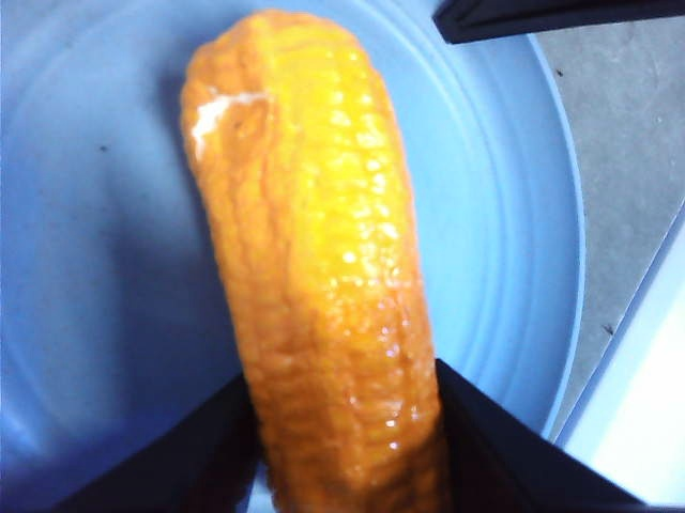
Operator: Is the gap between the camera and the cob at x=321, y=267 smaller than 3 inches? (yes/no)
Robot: No.
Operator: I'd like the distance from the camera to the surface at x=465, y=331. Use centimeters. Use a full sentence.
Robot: Measured from the camera, the surface at x=465, y=331 is 18.4 centimeters away.
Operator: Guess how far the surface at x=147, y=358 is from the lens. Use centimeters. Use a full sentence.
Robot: The camera sees the surface at x=147, y=358 at a depth of 13.5 centimeters.
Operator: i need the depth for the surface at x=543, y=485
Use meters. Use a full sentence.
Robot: The surface at x=543, y=485 lies at roughly 0.070 meters from the camera.
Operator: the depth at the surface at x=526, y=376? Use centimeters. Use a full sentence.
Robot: The surface at x=526, y=376 is at a depth of 18.9 centimeters.
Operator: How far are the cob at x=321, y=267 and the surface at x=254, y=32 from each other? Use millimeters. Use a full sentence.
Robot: A straight line from the cob at x=321, y=267 to the surface at x=254, y=32 would be 51 millimeters long.
